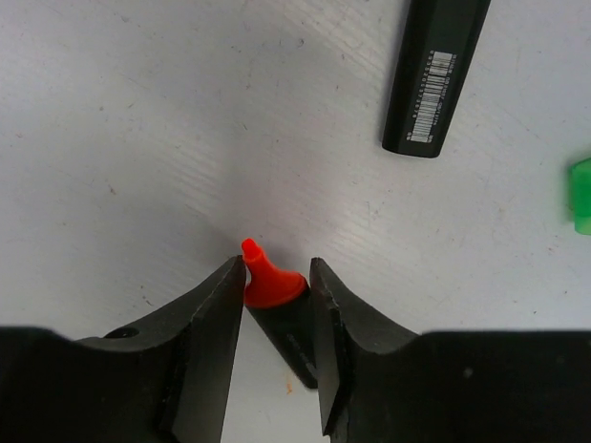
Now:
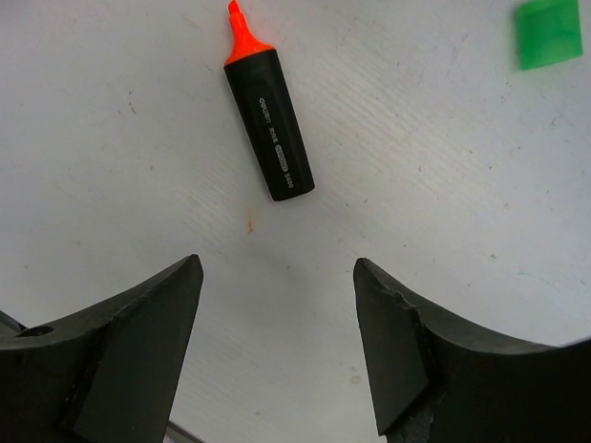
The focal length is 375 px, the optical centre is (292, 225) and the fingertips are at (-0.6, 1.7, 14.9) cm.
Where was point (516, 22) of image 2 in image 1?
[568, 176]
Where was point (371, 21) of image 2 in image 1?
[408, 192]
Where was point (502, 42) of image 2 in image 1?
[552, 197]
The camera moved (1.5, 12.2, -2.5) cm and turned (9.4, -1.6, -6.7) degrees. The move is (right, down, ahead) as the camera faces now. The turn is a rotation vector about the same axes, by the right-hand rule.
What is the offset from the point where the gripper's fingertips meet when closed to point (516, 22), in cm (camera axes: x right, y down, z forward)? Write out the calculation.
In image 1: (568, 176)
Lens distortion: small
Without the rotation = (568, 176) rotated by (-9.4, 1.6, 6.7) degrees = (585, 271)
Parallax in y = 271 - 22 = 249 px
Pixels from centre = 271 - 225 = 46 px
Depth = (focal length × move down - pixels from centre × move ahead) / parallax = (375 × 12.2 - 46 × (-2.5)) / 249 = (4575 - (-115)) / 249 = 4690 / 249 = 18.8 cm
Right of the camera ≈ 11.3 cm
Down from the camera ≈ -10.3 cm
From the fingertips = (right, down, depth) - fingertips = (11.3, -10.3, 18.8) - (-0.6, 1.7, 14.9) = (11.9, -12.0, 3.9) cm
Between the fingers? no
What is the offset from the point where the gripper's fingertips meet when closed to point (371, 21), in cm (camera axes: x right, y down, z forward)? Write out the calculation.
In image 1: (408, 192)
Lens distortion: small
Without the rotation = (408, 192) rotated by (-9.4, 1.6, 6.7) degrees = (419, 268)
Parallax in y = 268 - 21 = 247 px
Pixels from centre = 268 - 225 = 43 px
Depth = (focal length × move down - pixels from centre × move ahead) / parallax = (375 × 12.2 - 43 × (-2.5)) / 247 = (4575 - (-107.5)) / 247 = 4682.5 / 247 = 19.0 cm
Right of the camera = (x - centre x) × depth / focal length = (371 - 292) × 19.0 / 375 = 4.0 cm
Down from the camera = (y - centre y) × depth / focal length = (21 - 225) × 19.0 / 375 = -10.3 cm
From the fingertips = (right, down, depth) - fingertips = (4.0, -10.3, 19.0) - (-0.6, 1.7, 14.9) = (4.6, -12.0, 4.1) cm
Between the fingers? no
